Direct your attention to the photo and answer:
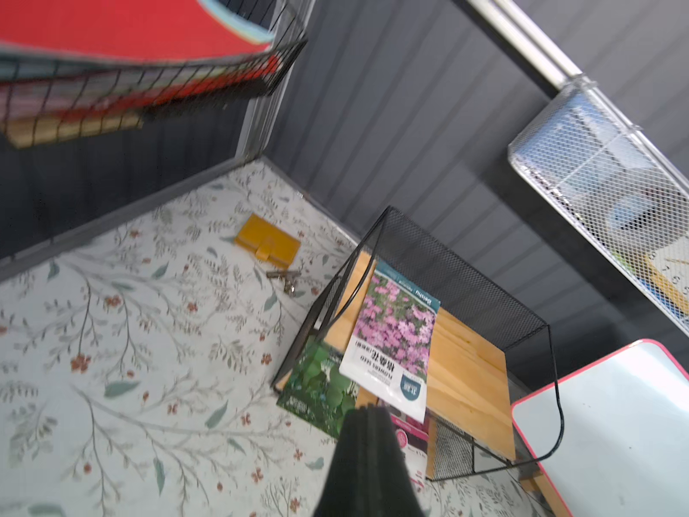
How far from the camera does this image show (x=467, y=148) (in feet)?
1.709

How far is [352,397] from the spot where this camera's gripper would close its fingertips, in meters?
0.402

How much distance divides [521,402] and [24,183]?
0.796 metres

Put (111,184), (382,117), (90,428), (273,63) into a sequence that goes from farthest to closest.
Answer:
(382,117)
(111,184)
(90,428)
(273,63)

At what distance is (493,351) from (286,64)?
1.537 feet

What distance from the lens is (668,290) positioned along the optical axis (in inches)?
14.93

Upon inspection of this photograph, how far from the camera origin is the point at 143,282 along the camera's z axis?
0.430 m

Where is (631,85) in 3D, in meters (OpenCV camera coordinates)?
(0.400, -0.226, 0.378)

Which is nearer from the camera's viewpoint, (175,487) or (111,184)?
(175,487)

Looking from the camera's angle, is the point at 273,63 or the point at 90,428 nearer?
the point at 273,63

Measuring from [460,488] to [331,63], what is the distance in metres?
0.750

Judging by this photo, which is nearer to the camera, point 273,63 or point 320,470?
point 273,63

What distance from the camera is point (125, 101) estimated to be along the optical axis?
0.195 metres

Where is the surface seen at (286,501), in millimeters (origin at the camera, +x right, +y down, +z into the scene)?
(-71, 282, 365)

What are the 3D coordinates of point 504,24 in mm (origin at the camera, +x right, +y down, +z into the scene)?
(230, -312, 399)

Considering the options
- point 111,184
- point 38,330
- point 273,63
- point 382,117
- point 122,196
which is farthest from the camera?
point 382,117

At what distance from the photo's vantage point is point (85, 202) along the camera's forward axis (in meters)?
0.409

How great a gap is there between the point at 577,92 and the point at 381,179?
1.161ft

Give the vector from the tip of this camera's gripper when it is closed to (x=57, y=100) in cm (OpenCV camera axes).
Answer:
(-15.6, -12.8, 6.7)

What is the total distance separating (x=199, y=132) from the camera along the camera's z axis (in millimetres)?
539

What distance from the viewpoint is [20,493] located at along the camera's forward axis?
11.15 inches

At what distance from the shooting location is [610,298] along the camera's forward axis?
535 mm

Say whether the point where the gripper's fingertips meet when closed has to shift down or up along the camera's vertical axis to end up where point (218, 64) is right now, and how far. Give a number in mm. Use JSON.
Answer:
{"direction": "up", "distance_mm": 181}

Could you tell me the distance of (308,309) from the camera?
532 mm

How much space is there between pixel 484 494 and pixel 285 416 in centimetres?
38.0

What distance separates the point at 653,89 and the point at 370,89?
16.65 inches

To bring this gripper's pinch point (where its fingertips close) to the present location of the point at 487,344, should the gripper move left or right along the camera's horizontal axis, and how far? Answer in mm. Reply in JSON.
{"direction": "right", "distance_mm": 224}
